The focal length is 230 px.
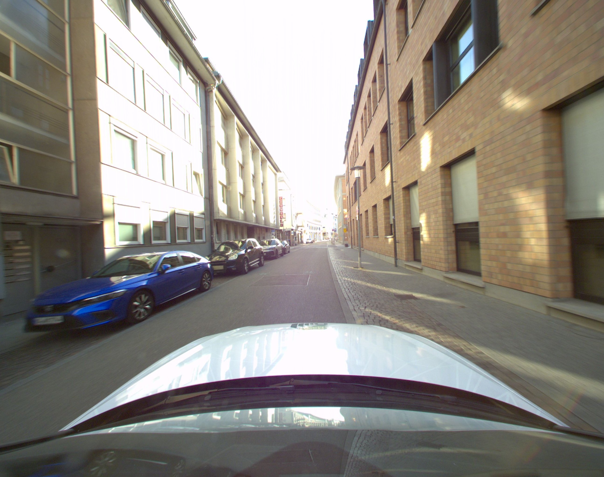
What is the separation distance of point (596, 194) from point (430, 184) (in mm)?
4160

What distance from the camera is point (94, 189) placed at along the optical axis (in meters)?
7.26

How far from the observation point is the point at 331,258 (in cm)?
1612

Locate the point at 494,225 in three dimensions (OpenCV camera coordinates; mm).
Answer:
(4062, -243, 4876)

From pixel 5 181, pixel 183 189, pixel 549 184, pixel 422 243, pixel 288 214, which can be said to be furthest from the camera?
pixel 288 214

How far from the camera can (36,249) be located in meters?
6.12

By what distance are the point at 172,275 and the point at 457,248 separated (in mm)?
8001

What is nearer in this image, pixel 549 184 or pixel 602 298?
pixel 602 298

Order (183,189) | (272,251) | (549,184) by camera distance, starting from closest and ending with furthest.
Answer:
(549,184) → (183,189) → (272,251)

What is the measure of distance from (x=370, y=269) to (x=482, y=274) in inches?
208

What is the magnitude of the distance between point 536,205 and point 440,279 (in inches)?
142

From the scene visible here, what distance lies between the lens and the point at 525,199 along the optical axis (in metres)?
4.16

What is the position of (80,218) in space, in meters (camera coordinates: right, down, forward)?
(-7.20, -0.58, 7.21)

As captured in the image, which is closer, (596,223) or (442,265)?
(596,223)

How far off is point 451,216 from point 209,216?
1285 cm

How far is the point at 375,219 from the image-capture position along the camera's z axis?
15821 millimetres

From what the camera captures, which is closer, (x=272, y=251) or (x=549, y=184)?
(x=549, y=184)

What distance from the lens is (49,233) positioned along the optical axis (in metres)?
6.47

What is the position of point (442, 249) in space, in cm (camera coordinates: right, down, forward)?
(417, 37, 691)

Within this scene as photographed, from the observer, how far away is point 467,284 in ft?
19.2

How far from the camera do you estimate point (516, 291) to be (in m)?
4.46

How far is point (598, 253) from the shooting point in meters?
3.61

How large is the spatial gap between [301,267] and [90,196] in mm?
8510
